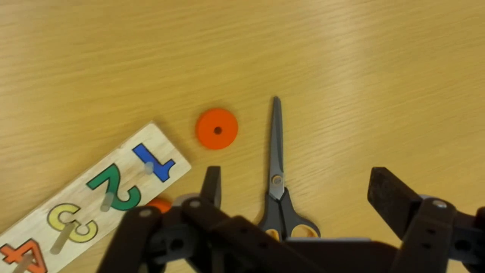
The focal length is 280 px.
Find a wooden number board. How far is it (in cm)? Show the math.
Pixel: (118, 175)
Endpoints: (68, 184), (106, 234)
Apparent span = sqrt((106 - 68)**2 + (234 - 184)**2) = 63 px
True span ~ 5.5 cm
Depth = focal length * true span / apparent span = 280 * 5.5 / 63 = 24.4 cm
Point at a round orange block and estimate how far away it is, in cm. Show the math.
Pixel: (216, 129)
Endpoints: (198, 119), (235, 138)
Apparent span = sqrt((235 - 198)**2 + (138 - 119)**2) = 42 px
True span ~ 3.6 cm
Depth = focal length * true span / apparent span = 280 * 3.6 / 42 = 24.0 cm
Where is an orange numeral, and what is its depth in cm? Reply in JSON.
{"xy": [14, 254], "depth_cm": 23.0}
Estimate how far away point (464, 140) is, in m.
0.333
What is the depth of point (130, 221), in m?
0.102
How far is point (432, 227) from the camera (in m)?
0.093
